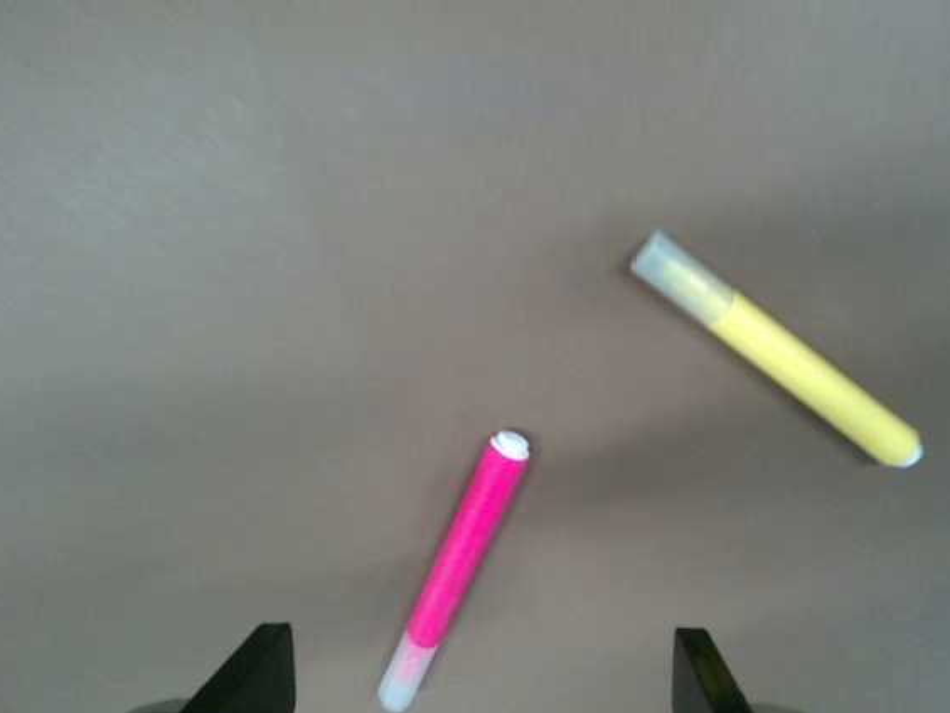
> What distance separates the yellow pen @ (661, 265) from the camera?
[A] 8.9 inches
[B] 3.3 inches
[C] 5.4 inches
A
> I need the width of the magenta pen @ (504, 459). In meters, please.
0.016 meters.
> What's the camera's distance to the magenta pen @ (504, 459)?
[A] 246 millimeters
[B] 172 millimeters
A
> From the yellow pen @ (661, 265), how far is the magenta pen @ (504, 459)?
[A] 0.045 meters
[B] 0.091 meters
B
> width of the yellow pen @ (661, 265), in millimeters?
17 millimeters.
